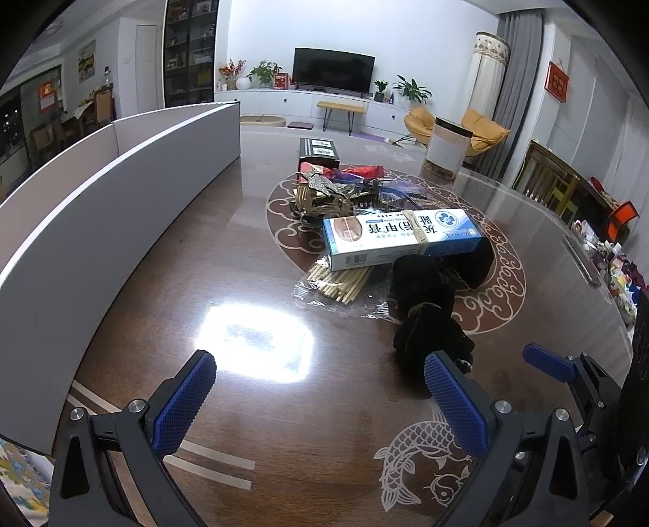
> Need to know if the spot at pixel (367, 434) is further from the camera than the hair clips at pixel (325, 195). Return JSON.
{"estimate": false}
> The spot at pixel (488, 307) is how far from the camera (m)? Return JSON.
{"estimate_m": 0.220}
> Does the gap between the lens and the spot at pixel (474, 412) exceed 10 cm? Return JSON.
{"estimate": false}
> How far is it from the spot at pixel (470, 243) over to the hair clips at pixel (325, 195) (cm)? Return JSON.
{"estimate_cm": 15.0}
